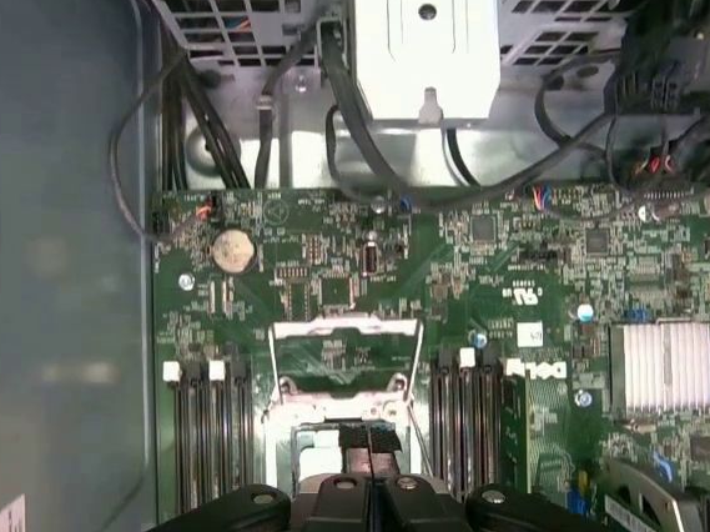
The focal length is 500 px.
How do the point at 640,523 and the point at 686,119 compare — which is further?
the point at 686,119

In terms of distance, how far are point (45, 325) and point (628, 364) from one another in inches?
9.83

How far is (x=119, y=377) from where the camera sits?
0.20 metres

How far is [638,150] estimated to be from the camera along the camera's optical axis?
0.881ft

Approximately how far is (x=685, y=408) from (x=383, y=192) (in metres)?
0.19

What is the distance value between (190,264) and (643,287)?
23.0 cm

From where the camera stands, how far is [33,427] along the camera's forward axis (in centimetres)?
14.1

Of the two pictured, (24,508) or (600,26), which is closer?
(24,508)

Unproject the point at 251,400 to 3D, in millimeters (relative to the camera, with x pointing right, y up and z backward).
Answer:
(-50, -65, -240)

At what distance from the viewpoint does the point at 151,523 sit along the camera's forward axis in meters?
0.23

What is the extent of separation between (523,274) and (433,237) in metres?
0.05

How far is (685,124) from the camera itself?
0.805 feet

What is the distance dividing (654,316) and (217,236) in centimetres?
22.4

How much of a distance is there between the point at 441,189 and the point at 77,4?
0.17 metres

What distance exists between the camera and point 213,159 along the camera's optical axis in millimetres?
251

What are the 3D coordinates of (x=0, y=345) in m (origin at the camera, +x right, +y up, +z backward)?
(-0.095, -0.021, -0.128)

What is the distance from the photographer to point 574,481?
25.4cm

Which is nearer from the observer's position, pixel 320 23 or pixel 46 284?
pixel 46 284

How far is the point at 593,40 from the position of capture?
231 mm

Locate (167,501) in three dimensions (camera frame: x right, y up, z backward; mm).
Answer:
(-91, -115, -237)

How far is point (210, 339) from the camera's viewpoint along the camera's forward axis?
0.24 meters

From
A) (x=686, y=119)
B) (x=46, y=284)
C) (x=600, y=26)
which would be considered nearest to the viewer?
(x=46, y=284)

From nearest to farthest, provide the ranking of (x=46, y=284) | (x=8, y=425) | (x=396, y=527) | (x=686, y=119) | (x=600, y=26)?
(x=396, y=527) → (x=8, y=425) → (x=46, y=284) → (x=600, y=26) → (x=686, y=119)
